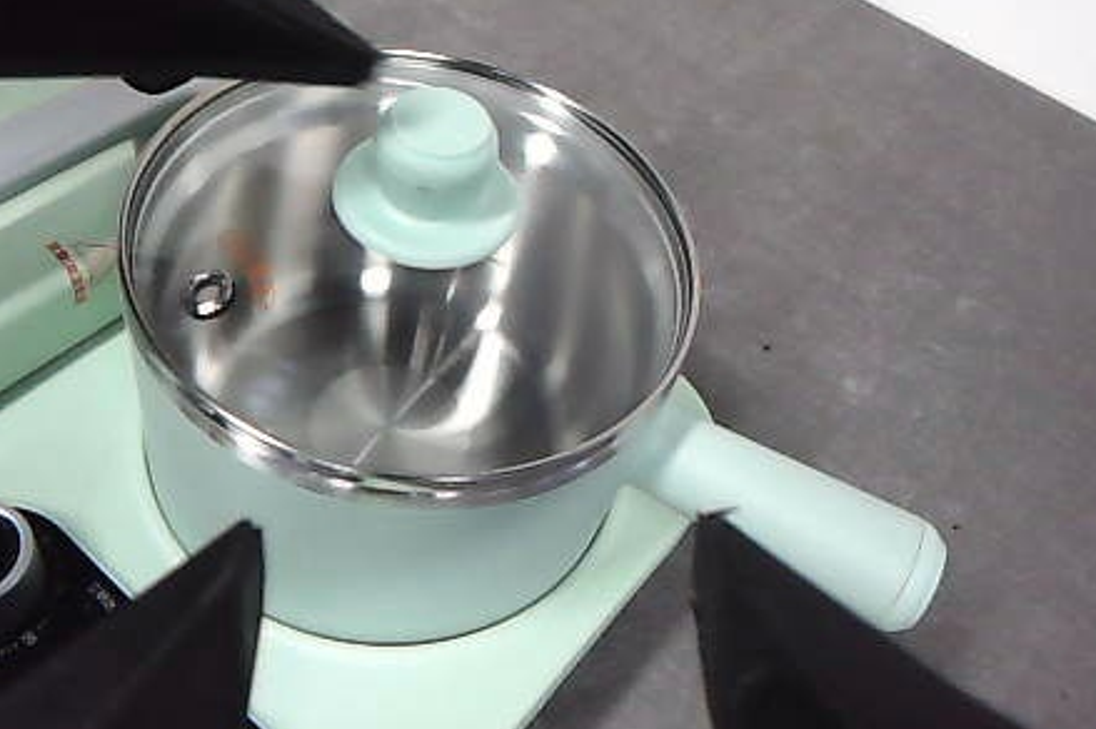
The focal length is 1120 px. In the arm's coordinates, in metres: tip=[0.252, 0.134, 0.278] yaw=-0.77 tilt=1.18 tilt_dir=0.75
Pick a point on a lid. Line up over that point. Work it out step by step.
Lid: pixel (470, 215)
Going straight down, the gripper lands: below the image
Gap right in the image ≈ 0.007 m
Gap up in the image ≈ 0.148 m
Image right, in the arm's axes = (cos(yaw), sin(yaw)) = (cos(-0.77), sin(-0.77)) = (0.718, -0.696)
Image up, in the arm's axes = (-sin(yaw), cos(yaw)) = (0.696, 0.718)
Move = gap right * image right + gap up * image up = 0.007 * (0.718, -0.696) + 0.148 * (0.696, 0.718) = (0.108, 0.101) m
New position = tip + move = (0.252, 0.134) + (0.108, 0.101) = (0.360, 0.235) m
Distance to move = sqrt(0.108^2 + 0.101^2) = 0.148 m
Already lined up (within 0.02 m)? 0.148 >= 0.02, so no
